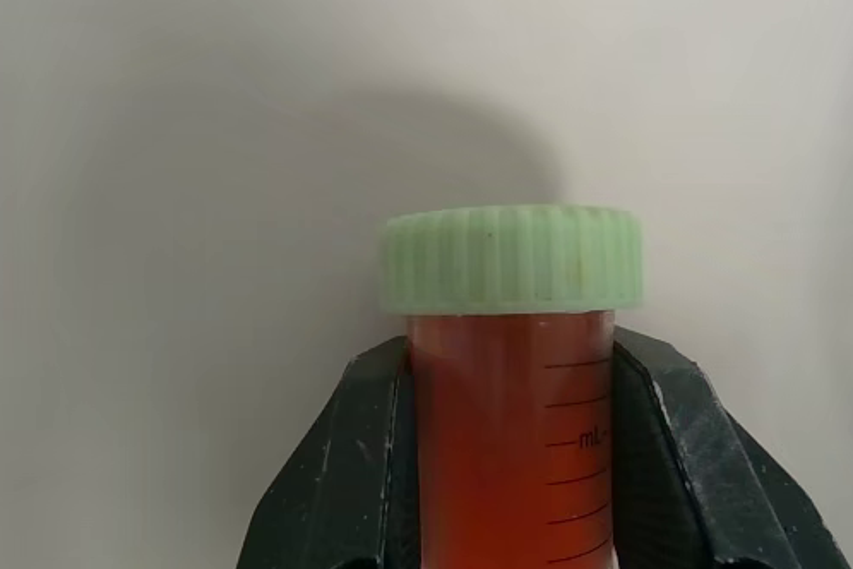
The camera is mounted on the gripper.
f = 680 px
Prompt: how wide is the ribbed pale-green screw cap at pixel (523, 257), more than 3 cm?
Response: no

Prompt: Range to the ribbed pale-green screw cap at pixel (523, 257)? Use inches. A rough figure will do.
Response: Roughly 3 in.

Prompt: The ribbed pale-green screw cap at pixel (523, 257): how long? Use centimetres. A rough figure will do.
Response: Roughly 3 cm.

